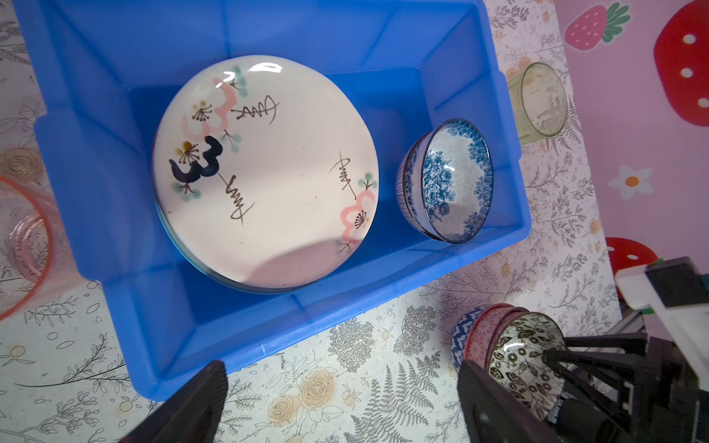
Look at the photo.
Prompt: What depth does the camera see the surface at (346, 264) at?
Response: 11.4 inches or so.

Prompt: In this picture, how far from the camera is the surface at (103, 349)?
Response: Maybe 8.6 inches.

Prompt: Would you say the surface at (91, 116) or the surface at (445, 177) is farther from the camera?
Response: I think the surface at (445, 177).

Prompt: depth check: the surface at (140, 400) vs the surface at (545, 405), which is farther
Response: The surface at (545, 405).

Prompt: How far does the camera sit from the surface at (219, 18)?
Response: It's about 7.4 inches away.

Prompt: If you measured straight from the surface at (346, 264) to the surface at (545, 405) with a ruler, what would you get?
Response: My estimate is 10.9 inches.

